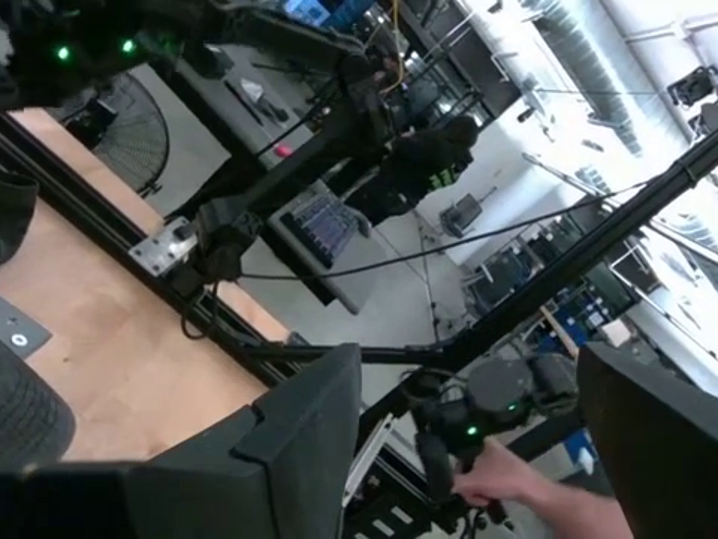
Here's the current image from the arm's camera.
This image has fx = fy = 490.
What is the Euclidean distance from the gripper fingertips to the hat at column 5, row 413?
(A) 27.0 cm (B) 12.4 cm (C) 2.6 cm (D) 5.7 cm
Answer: (A)
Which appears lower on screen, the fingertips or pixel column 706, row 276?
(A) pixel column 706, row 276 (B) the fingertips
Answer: (B)
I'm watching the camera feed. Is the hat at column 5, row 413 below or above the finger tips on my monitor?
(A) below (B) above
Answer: (A)
